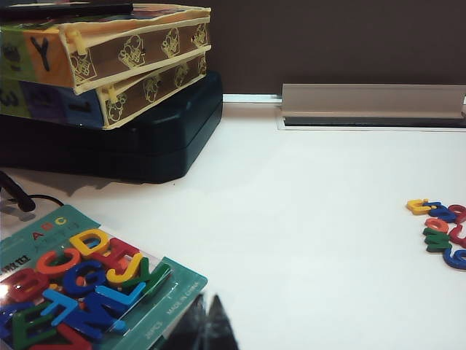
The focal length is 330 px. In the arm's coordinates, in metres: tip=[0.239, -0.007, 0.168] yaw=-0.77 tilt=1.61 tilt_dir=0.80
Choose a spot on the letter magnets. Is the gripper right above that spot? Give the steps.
Letter magnets: pixel (444, 229)
Spot straight below the gripper: below the image
Error right in the image ~ 0.220 m
Error up in the image ~ 0.223 m
Image right, in the arm's axes = (cos(yaw), sin(yaw)) = (cos(-0.77), sin(-0.77)) = (0.718, -0.696)
Image up, in the arm's axes = (-sin(yaw), cos(yaw)) = (0.696, 0.718)
Move = error right * image right + error up * image up = 0.220 * (0.718, -0.696) + 0.223 * (0.696, 0.718) = (0.313, 0.007) m
Target = tip + move = (0.239, -0.007) + (0.313, 0.007) = (0.552, 0.000) m
Distance to move = sqrt(0.313**2 + 0.007**2) = 0.313 m
Lined up (within 0.02 m)? 0.313 >= 0.02, so no
